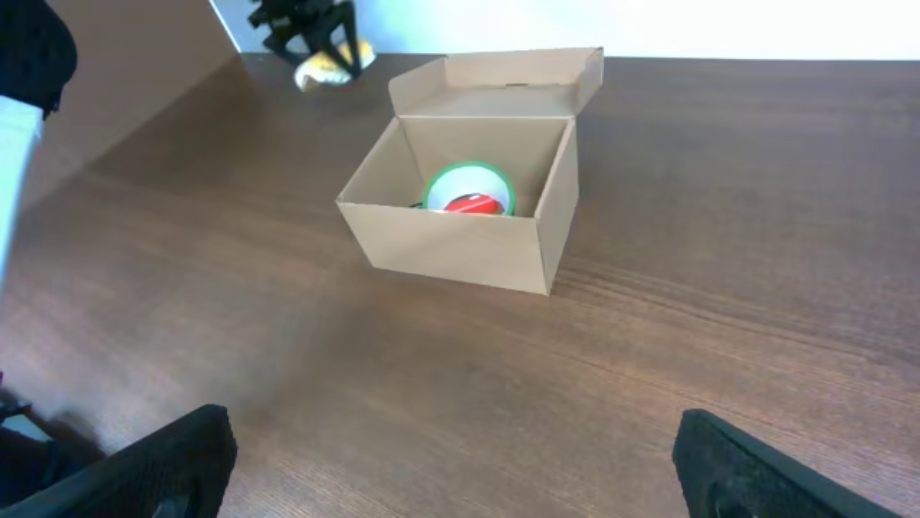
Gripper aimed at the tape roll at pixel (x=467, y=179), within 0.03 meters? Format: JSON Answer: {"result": false}
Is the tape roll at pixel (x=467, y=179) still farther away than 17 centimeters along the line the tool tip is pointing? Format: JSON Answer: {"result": true}
